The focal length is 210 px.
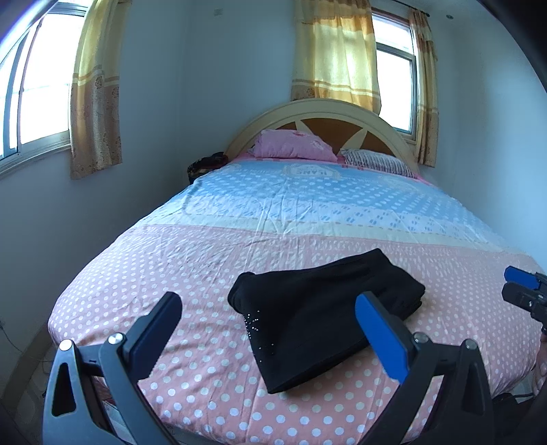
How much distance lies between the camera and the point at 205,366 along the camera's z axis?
20.3cm

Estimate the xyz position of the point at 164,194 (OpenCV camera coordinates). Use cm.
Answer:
(-93.3, -35.7, 171.5)

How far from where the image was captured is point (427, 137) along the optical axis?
1.45 metres

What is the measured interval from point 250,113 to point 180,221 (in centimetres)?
161.8

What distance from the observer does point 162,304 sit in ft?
0.29

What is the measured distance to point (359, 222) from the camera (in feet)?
1.80

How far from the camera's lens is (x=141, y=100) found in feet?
3.68

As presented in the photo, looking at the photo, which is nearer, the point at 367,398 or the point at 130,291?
the point at 367,398

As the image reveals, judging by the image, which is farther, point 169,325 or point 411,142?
point 411,142

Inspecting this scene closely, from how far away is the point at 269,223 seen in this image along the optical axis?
1.741 feet

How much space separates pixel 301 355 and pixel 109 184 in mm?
1404

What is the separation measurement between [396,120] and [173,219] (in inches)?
86.55

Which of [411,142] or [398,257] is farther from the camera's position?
[411,142]

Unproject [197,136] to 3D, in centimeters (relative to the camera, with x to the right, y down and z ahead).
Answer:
(-70.6, -97.7, 185.6)

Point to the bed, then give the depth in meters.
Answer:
[191,260], 0.379 meters

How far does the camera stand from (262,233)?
19.25 inches

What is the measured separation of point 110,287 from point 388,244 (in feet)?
1.99

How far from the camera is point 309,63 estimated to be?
138.6 cm
